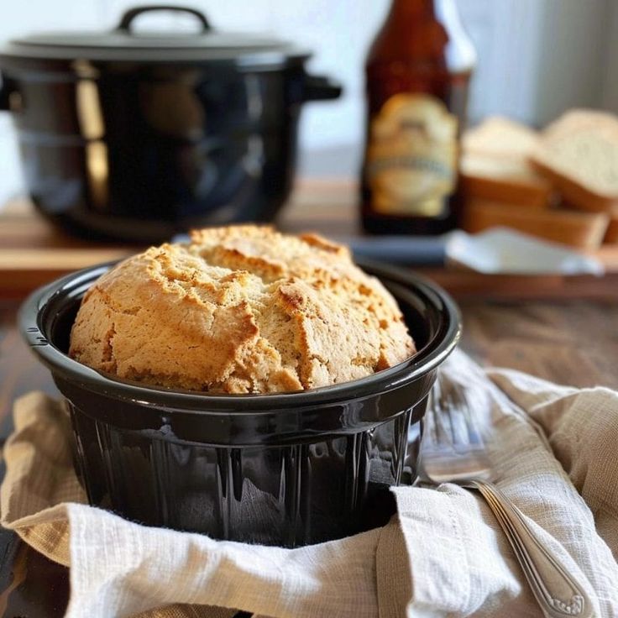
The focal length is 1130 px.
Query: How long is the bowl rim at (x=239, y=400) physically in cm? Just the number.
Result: 15.9
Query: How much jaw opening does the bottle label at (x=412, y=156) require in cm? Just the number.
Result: 5.8
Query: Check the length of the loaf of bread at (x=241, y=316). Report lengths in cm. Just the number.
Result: 12.8
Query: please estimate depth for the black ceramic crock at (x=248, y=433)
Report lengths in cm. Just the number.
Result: 41.5
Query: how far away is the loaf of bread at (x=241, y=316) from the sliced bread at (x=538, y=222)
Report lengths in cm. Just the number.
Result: 36.9
